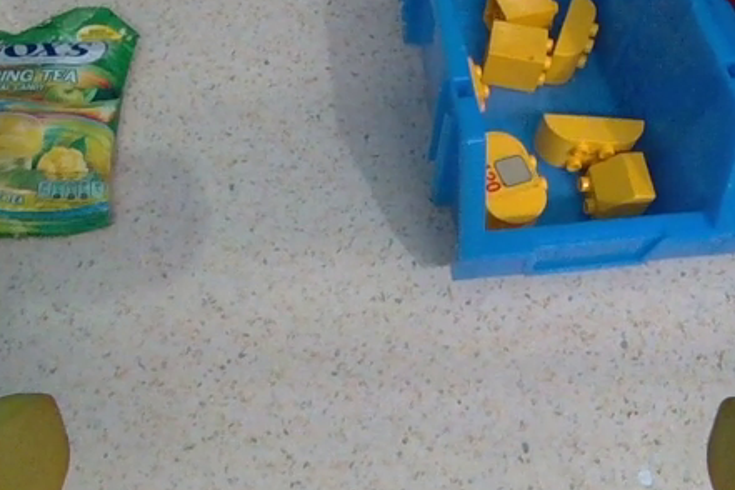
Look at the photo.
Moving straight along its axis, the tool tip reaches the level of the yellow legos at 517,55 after 0.36 m.
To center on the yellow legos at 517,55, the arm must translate right.
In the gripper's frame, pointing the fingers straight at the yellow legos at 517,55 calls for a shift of 0.09 m right and 0.04 m down.
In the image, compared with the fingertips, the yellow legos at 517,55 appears higher.
